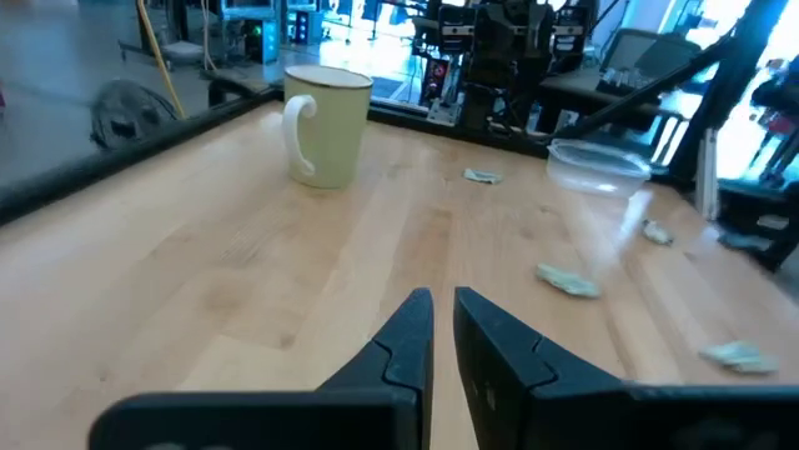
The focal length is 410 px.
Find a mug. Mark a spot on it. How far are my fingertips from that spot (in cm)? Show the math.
Where the fingertips would meet: at (440, 300), depth ≈ 11.0 cm
Mug: at (328, 91), depth ≈ 40.1 cm
Forward = object depth - fingertip depth = 40.1 - 11.0 = 29.1 cm
Right of the fingertips ≈ -8.3 cm
Down from the fingertips ≈ -15.5 cm
Straight-line distance = √(forward² + right² + down²) = √(29.1² + (-8.3)² + (-15.5)²) = 34.0 cm
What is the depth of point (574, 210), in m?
0.528
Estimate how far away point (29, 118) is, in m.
2.449
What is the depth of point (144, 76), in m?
3.530
